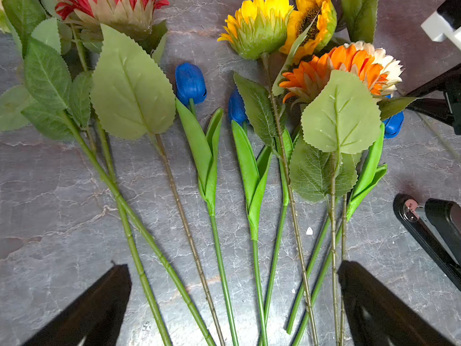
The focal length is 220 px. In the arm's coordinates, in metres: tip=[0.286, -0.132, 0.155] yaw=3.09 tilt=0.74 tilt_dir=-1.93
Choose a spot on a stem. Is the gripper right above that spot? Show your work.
Stem: pixel (157, 142)
Going straight down, the gripper lands at: (197, 232)
Offset right in the image ≈ -0.046 m
Offset up in the image ≈ 0.087 m
Image right, in the arm's axes = (cos(yaw), sin(yaw)) = (cos(3.09), sin(3.09)) = (-0.999, 0.052)
Image up, in the arm's axes = (-sin(yaw), cos(yaw)) = (-0.052, -0.999)
Move = offset right × image right + offset up × image up = -0.046 × (-0.999, 0.052) + 0.087 × (-0.052, -0.999) = (0.041, -0.089) m
New position = tip + move = (0.286, -0.132) + (0.041, -0.089) = (0.327, -0.221) m
Length of the move = √(0.041² + (-0.089)²) = 0.098 m
Lined up (within 0.02 m)? 0.098 ≥ 0.02, so no
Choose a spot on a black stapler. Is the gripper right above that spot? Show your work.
Black stapler: pixel (458, 256)
Going straight down, the gripper lands at: (197, 232)
Offset right in the image ≈ 0.319 m
Offset up in the image ≈ -0.032 m
Image right, in the arm's axes = (cos(yaw), sin(yaw)) = (cos(3.09), sin(3.09)) = (-0.999, 0.052)
Image up, in the arm's axes = (-sin(yaw), cos(yaw)) = (-0.052, -0.999)
Move = offset right × image right + offset up × image up = 0.319 × (-0.999, 0.052) + (-0.032) × (-0.052, -0.999) = (-0.317, 0.049) m
New position = tip + move = (0.286, -0.132) + (-0.317, 0.049) = (-0.031, -0.083) m
Length of the move = √((-0.317)² + 0.049²) = 0.321 m
Lined up (within 0.02 m)? 0.321 ≥ 0.02, so no
